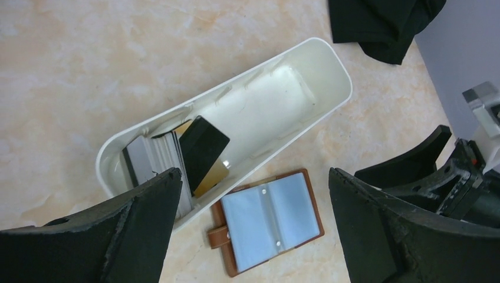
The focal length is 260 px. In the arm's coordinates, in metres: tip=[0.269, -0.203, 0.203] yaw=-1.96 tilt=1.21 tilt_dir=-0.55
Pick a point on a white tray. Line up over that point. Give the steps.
White tray: at (277, 103)
Going straight down, the gripper lands at: (194, 199)
Gap right in the picture ≈ 0.119 m
Gap up in the picture ≈ 0.153 m
Picture right, in the arm's axes = (cos(yaw), sin(yaw)) = (cos(-1.96), sin(-1.96)) = (-0.379, -0.925)
Picture up, in the arm's axes = (-sin(yaw), cos(yaw)) = (0.925, -0.379)
Move = gap right × picture right + gap up × picture up = 0.119 × (-0.379, -0.925) + 0.153 × (0.925, -0.379) = (0.096, -0.168) m
New position = tip + move = (0.269, -0.203) + (0.096, -0.168) = (0.365, -0.371) m
Distance to move = √(0.096² + (-0.168)²) = 0.193 m
Lined up before moving (within 0.02 m)? 0.193 ≥ 0.02, so no
